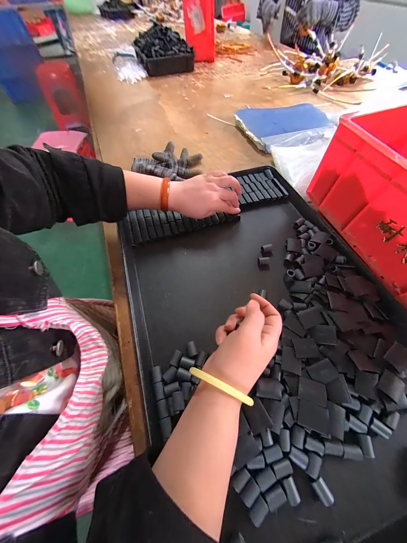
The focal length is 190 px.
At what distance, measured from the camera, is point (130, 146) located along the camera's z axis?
624 millimetres

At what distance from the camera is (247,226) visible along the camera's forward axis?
412 mm

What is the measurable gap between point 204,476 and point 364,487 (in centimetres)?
20.2

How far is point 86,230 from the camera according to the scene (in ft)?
4.534

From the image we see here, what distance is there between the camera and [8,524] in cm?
13.7

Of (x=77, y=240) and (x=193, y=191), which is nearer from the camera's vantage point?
(x=193, y=191)

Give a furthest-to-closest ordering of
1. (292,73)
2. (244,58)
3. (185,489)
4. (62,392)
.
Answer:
1. (244,58)
2. (292,73)
3. (62,392)
4. (185,489)

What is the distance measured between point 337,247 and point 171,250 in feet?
1.021

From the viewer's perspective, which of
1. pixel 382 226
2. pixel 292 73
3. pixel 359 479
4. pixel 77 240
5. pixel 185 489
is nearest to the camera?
pixel 185 489

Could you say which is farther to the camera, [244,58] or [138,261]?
[244,58]

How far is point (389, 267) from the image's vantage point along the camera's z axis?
0.313 metres

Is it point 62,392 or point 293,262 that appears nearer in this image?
point 62,392

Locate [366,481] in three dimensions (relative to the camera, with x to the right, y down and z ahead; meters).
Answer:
(0.184, 0.236, 0.217)

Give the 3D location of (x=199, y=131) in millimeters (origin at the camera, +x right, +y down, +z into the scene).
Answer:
(-12, -465, 642)

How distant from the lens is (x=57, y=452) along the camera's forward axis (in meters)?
0.170

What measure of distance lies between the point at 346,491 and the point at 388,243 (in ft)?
1.084

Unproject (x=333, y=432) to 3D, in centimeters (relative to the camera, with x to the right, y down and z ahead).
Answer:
(14.7, 18.1, 21.8)

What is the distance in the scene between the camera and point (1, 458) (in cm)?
14.0

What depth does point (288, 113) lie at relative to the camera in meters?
0.650

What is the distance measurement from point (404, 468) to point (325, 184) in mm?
428

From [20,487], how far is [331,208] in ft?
1.764

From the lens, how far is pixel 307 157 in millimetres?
481

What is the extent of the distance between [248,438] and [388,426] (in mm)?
166
